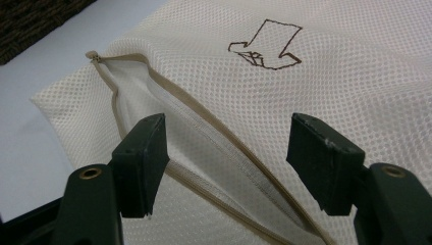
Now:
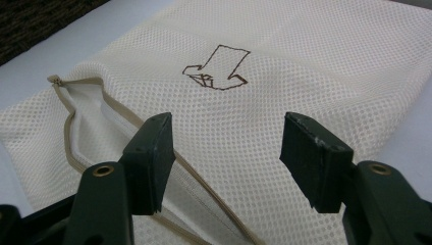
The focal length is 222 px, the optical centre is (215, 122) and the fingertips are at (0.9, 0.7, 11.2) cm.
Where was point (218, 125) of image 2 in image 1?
[270, 107]
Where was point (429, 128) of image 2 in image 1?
out of view
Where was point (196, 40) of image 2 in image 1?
[238, 14]
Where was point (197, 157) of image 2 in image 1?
[252, 141]
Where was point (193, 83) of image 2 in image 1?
[243, 61]
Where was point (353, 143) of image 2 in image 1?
[425, 132]
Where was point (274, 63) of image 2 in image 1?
[330, 41]
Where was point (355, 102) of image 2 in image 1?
[428, 86]
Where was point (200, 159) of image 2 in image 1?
[256, 143]
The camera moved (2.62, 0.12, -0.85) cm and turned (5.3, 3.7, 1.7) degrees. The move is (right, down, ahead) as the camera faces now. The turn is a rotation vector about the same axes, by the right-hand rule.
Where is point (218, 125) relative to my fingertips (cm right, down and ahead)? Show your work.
Match in image 1: (270, 107)
Lens distortion: small
Corrected for the turn = (270, 107) rotated by (-5.3, -3.7, -1.7) degrees = (255, 126)
Disparity in x = 255 - 218 = 37 px
Pixels from centre = 255 - 215 = 40 px
Depth = (focal length * move right - pixels from centre * move ahead) / disparity = (222 * 2.62 - 40 * (-0.85)) / 37 = (581.64 - (-34)) / 37 = 615.64 / 37 = 16.6 cm
Right of the camera = (x - centre x) * depth / focal length = (218 - 215) * 16.6 / 222 = 0.2 cm
Down from the camera = (y - centre y) * depth / focal length = (125 - 122) * 16.6 / 222 = 0.2 cm
From the fingertips = (right, down, depth) - fingertips = (0.2, 0.2, 16.6) - (0.9, 0.7, 11.2) = (-0.7, -0.5, 5.4) cm
Between the fingers? no
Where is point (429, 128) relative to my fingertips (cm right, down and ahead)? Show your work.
Match in image 1: out of view, so can't triangulate
Depth ≈ 16.6 cm
Right of the camera = (x - centre x) * depth / focal length = (429 - 215) * 16.6 / 222 = 16.0 cm
Down from the camera = (y - centre y) * depth / focal length = (128 - 122) * 16.6 / 222 = 0.4 cm
From the fingertips = (right, down, depth) - fingertips = (16.0, 0.4, 16.6) - (0.9, 0.7, 11.2) = (15.1, -0.3, 5.4) cm
Between the fingers? no
